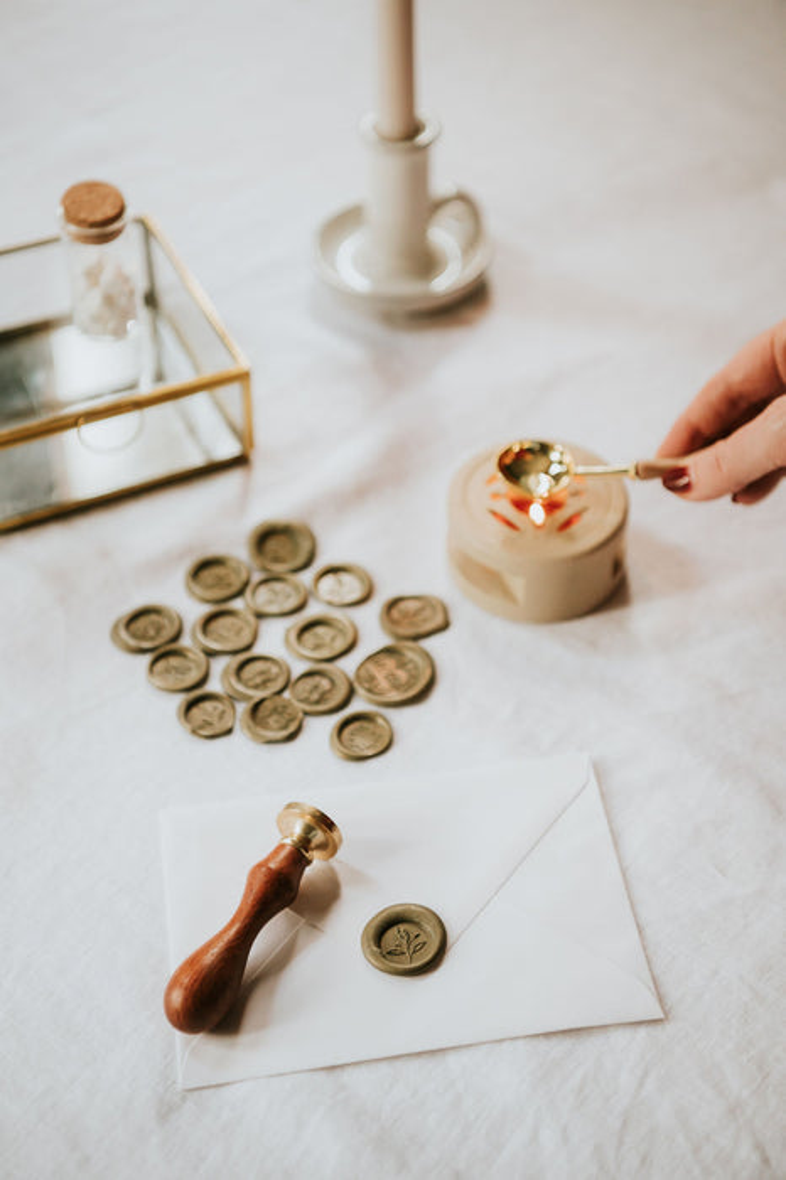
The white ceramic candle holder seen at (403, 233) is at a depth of 36.1 inches.
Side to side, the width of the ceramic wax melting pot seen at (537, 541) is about 2.9 inches.
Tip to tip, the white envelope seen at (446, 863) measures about 6.6 inches.
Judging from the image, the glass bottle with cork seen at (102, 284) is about 3.6 inches long.
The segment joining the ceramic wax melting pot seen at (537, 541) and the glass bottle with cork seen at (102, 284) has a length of 9.1 inches.
